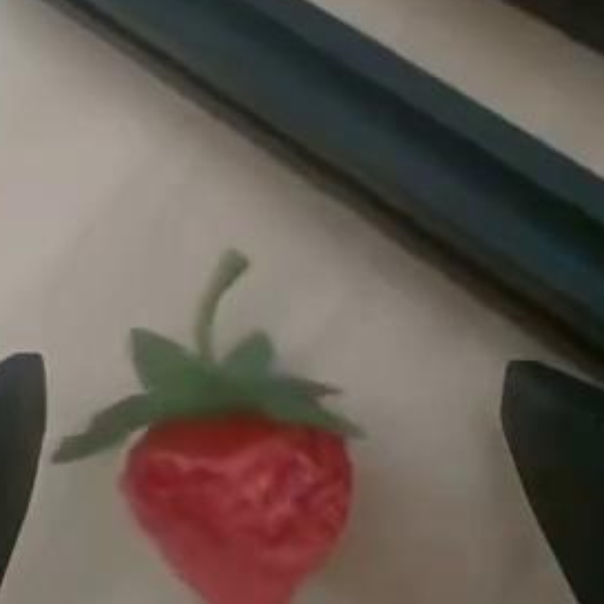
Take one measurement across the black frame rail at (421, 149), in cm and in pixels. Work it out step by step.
Real size ≈ 2.4 cm
Edge pixels: (388, 206), (456, 92)
Size in the image = √((456 - 388)² + (206 - 92)²) = 133 px
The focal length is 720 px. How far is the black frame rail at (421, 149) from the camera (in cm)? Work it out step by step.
Depth = focal length · real size / size in the image = 720 · 2.4 / 133 = 13.0 cm
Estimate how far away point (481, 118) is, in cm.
12.4
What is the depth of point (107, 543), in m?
0.12
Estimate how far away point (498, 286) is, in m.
0.13
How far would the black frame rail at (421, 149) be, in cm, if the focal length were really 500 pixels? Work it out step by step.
Depth = focal length · real size / size in the image = 500 · 2.4 / 133 = 9.0 cm
